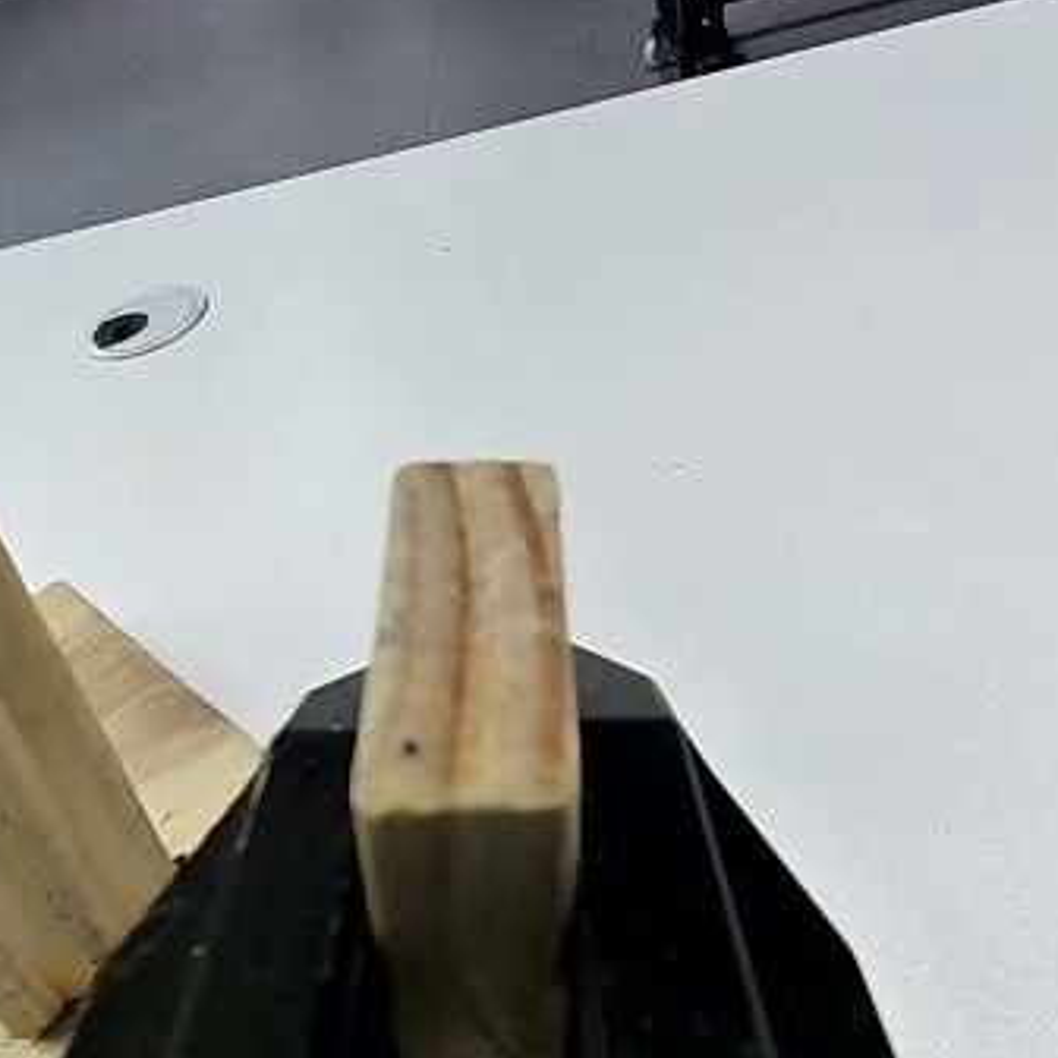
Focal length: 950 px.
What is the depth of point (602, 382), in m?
0.287
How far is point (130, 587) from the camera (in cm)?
28.1
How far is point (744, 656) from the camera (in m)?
0.213
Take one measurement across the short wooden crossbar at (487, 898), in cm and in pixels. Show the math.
Actual size ≈ 1.3 cm
Edges: (366, 898), (571, 898)
Size in pixels = 571 − 366 = 205 px
